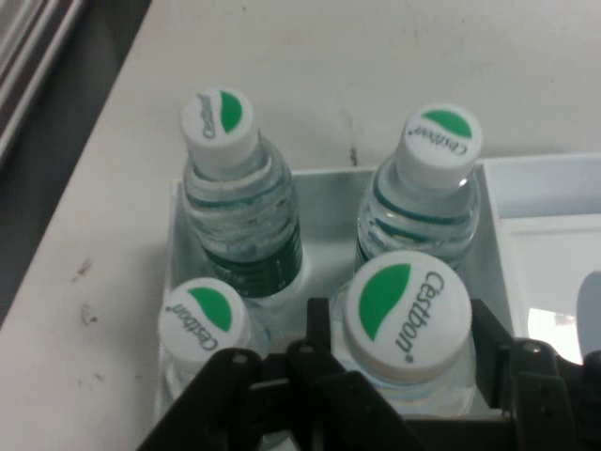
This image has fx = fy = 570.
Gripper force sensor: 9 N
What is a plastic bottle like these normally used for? It is normally used to hold drinking water.
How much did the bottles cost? Can't tell from a photo.
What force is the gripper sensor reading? The gripper force sensor reads 9 N.
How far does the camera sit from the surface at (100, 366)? around 387 millimeters
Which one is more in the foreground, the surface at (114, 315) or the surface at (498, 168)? the surface at (498, 168)
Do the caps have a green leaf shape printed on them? Yes, each cap has a green leaf shape on it.
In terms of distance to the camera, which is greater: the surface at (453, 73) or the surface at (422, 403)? the surface at (453, 73)
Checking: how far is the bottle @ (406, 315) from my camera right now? around 156 millimeters
